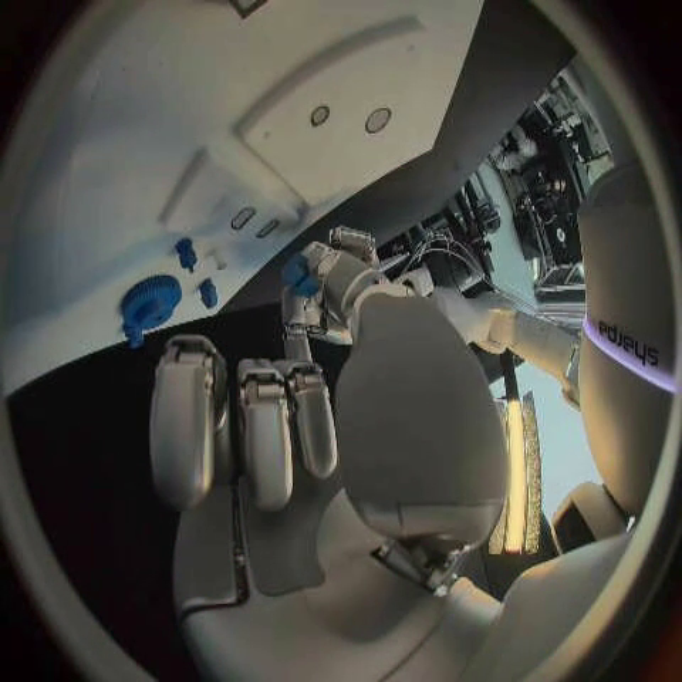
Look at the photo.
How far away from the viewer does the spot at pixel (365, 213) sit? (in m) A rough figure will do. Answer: 0.29 m
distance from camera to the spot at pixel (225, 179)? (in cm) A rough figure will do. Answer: 9 cm
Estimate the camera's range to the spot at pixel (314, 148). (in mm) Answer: 105 mm
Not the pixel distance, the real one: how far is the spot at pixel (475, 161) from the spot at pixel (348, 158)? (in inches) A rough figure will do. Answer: 12 in
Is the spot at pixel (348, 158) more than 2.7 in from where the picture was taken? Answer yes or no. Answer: yes
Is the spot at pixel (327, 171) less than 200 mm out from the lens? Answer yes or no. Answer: yes
